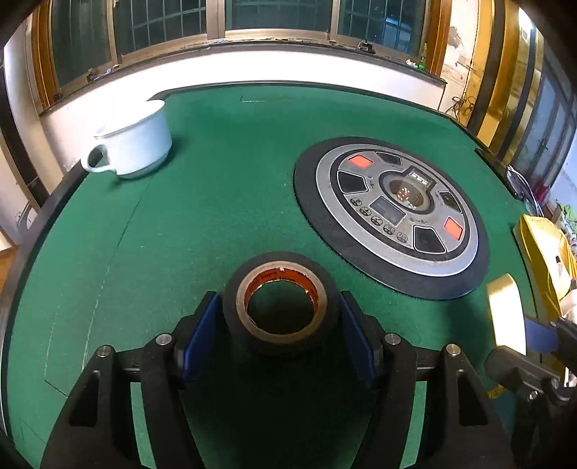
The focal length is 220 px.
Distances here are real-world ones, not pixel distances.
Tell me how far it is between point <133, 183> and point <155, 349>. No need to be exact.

194 mm

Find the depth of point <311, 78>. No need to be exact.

950 mm

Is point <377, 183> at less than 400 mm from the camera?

yep

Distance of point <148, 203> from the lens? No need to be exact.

175 mm

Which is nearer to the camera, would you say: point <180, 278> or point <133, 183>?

point <180, 278>

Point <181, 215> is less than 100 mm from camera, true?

nope

